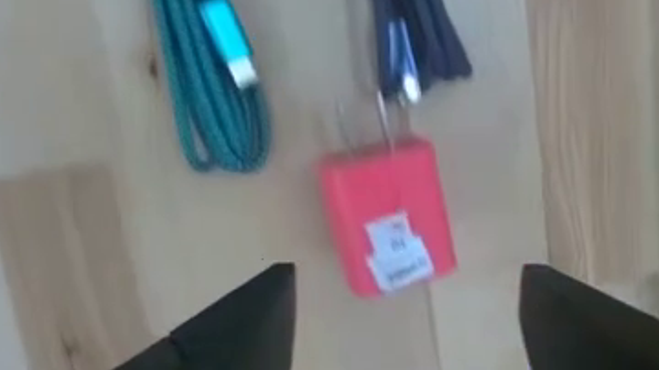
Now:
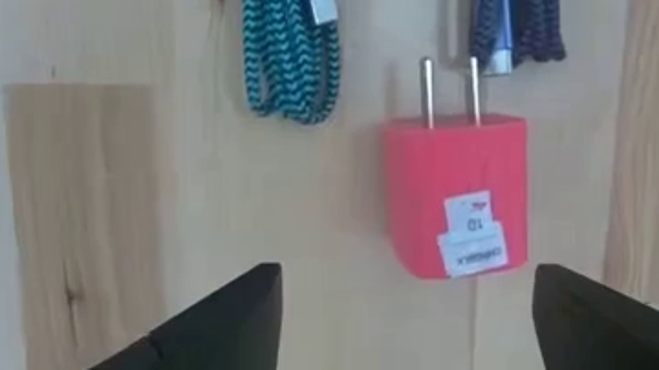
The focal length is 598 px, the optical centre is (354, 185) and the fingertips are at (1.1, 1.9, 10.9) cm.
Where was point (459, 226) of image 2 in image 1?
[384, 247]
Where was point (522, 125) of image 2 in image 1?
[429, 148]
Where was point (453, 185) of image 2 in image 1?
[372, 212]
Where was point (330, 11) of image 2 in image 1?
[248, 73]
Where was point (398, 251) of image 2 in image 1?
[342, 274]
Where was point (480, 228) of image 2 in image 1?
[403, 246]
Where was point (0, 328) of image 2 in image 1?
out of view
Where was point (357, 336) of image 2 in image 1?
[326, 352]
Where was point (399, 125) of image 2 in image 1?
[330, 160]
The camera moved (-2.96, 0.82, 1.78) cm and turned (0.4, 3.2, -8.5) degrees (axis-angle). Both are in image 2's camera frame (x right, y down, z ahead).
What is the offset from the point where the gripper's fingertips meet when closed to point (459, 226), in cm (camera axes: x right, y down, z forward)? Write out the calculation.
In image 1: (384, 247)
Lens distortion: small
Without the rotation = (384, 247) rotated by (-0.4, -3.2, 8.5) degrees = (341, 252)
Shift in x = 341 - 459 = -118 px
Pixels from centre = 341 - 354 = -13 px
Depth = (focal length * move right - pixels from centre * move ahead) / shift = (598 * (-2.96) - (-13) * 1.78) / (-118) = (-1770.08 - (-23.14)) / (-118) = -1746.94 / (-118) = 14.8 cm
Right of the camera = (x - centre x) * depth / focal length = (459 - 354) * 14.8 / 598 = 2.6 cm
Down from the camera = (y - centre y) * depth / focal length = (226 - 185) * 14.8 / 598 = 1.0 cm
From the fingertips = (right, down, depth) - fingertips = (2.6, 1.0, 14.8) - (1.1, 1.9, 10.9) = (1.5, -0.9, 3.9) cm
Is that point where the fingertips would close? no
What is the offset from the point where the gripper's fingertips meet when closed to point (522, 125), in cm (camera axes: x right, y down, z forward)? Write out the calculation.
In image 1: (429, 148)
Lens distortion: small
Without the rotation = (429, 148) rotated by (-0.4, -3.2, 8.5) degrees = (400, 161)
Shift in x = 400 - 522 = -122 px
Pixels from centre = 400 - 354 = 46 px
Depth = (focal length * move right - pixels from centre * move ahead) / shift = (598 * (-2.96) - 46 * 1.78) / (-122) = (-1770.08 - 81.88) / (-122) = -1851.96 / (-122) = 15.2 cm
Right of the camera = (x - centre x) * depth / focal length = (522 - 354) * 15.2 / 598 = 4.3 cm
Down from the camera = (y - centre y) * depth / focal length = (125 - 185) * 15.2 / 598 = -1.5 cm
From the fingertips = (right, down, depth) - fingertips = (4.3, -1.5, 15.2) - (1.1, 1.9, 10.9) = (3.2, -3.4, 4.3) cm
Is that point where the fingertips would close? no
